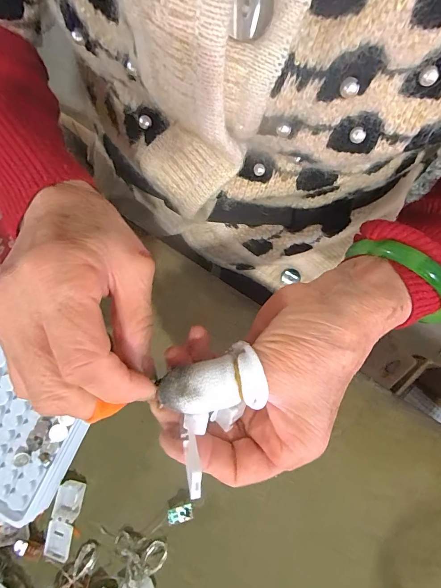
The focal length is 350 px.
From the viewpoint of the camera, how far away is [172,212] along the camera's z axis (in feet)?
1.07

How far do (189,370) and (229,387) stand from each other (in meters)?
0.02

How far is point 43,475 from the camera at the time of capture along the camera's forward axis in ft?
0.83

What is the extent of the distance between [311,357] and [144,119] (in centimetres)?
17.7

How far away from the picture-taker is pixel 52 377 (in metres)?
0.14

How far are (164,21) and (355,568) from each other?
35.4 cm

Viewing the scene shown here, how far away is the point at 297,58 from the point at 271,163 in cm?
8.7

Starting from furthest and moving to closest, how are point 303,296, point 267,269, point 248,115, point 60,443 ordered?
1. point 267,269
2. point 60,443
3. point 303,296
4. point 248,115

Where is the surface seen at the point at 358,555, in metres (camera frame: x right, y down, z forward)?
(0.103, 0.195, 0.258)

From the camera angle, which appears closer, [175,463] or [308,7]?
[308,7]

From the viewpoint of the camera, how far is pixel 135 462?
278mm

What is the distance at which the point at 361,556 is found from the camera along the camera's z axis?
25.7 cm

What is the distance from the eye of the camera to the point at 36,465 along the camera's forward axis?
0.25 meters

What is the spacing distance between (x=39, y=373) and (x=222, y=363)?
0.08 m

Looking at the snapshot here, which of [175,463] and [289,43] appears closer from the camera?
[289,43]

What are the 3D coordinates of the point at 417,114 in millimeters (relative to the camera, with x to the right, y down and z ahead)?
(95, -86, 166)

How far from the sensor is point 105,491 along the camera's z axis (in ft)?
0.91

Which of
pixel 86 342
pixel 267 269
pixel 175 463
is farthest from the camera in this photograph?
pixel 267 269

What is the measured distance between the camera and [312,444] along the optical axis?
0.547ft

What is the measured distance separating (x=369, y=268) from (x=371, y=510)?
0.19 metres

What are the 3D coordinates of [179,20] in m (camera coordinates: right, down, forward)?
(-0.015, -0.099, 0.125)

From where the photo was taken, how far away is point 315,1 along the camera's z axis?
133 mm

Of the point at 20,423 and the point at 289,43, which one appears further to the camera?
the point at 20,423
